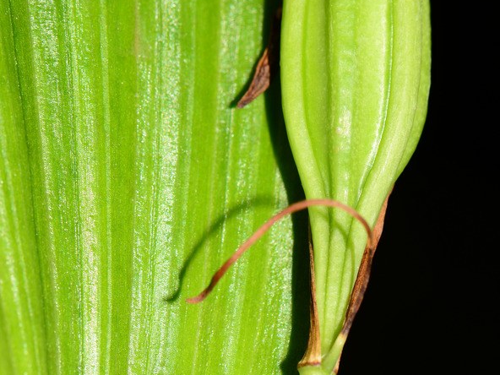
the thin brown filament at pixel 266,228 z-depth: 8.8 cm.
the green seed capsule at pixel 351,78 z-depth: 9.0 cm.
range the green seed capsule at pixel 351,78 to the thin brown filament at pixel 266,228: 1.3 cm.
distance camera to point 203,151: 9.4 cm.
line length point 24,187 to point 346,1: 2.8 cm.
